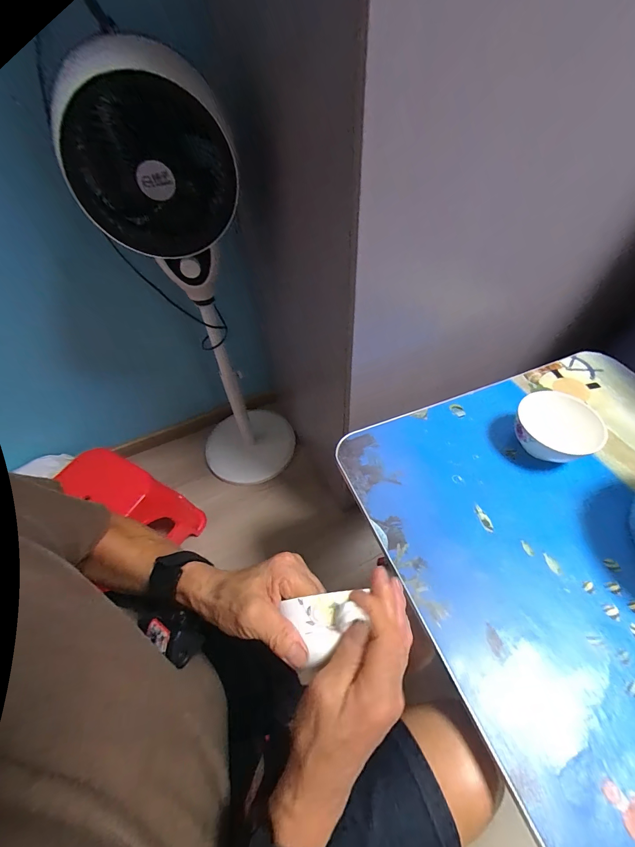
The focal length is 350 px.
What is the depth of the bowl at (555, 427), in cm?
54.1
